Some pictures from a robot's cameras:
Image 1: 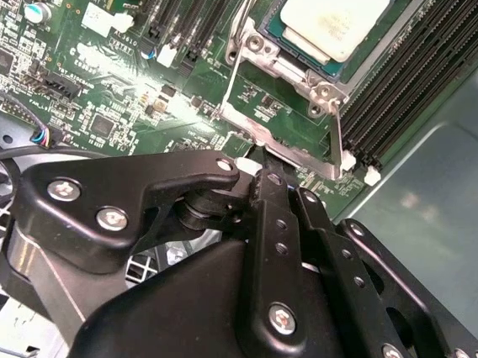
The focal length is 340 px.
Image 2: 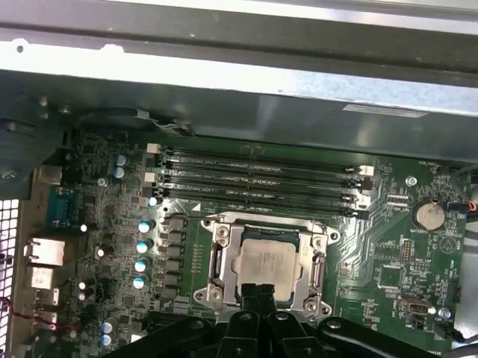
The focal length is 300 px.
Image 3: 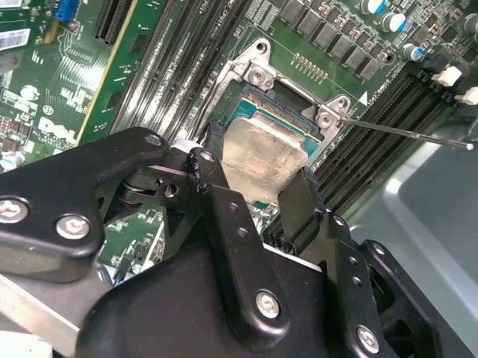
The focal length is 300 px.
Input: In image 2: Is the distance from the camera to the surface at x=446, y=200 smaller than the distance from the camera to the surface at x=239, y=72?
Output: no
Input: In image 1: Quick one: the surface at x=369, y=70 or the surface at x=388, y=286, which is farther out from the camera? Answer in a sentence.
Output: Depth comparison of the surface at x=388, y=286 and the surface at x=369, y=70: the farther is the surface at x=369, y=70.
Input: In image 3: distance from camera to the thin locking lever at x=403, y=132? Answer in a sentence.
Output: Measured from the camera, the thin locking lever at x=403, y=132 is 5.0 inches away.
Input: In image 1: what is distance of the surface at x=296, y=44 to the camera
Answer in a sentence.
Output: From where the picture was taken, the surface at x=296, y=44 is about 6.6 inches away.
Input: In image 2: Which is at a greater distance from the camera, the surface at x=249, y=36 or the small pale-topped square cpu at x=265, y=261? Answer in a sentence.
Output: Of the pair the surface at x=249, y=36 and the small pale-topped square cpu at x=265, y=261, the one farther out is the small pale-topped square cpu at x=265, y=261.
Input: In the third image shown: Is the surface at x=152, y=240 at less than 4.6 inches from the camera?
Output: no
